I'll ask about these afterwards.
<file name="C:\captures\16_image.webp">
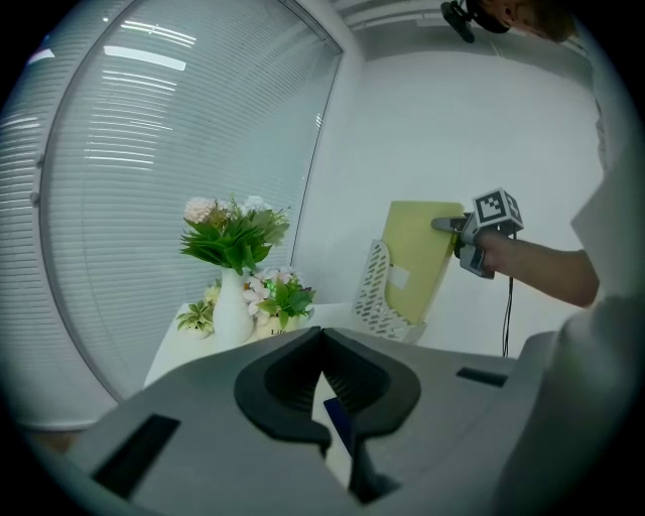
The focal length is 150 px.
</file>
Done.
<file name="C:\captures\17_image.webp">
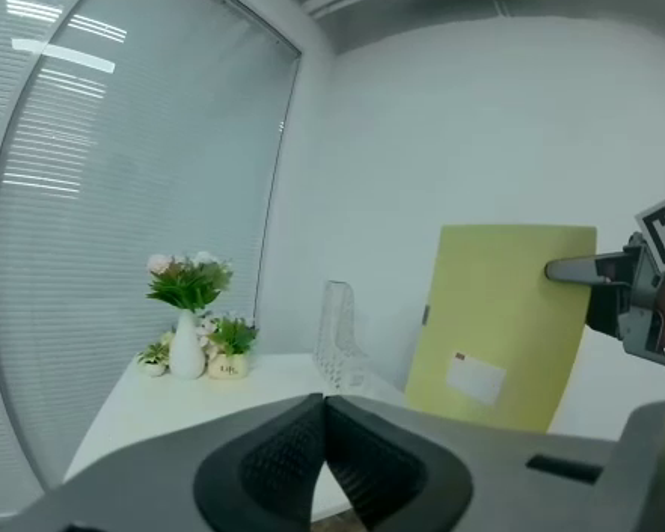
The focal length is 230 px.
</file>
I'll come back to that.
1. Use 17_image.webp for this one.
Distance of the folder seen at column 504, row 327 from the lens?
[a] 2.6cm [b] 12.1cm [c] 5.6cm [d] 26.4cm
d
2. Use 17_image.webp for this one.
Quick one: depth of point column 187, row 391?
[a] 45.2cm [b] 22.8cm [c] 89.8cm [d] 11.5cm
a
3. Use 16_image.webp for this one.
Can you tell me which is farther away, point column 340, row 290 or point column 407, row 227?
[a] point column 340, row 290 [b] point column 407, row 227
a
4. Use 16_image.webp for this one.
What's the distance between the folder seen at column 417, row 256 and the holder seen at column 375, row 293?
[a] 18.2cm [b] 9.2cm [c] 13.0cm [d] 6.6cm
a
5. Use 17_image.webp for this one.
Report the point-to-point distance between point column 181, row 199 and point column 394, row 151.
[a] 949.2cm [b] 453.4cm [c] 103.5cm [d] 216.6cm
c
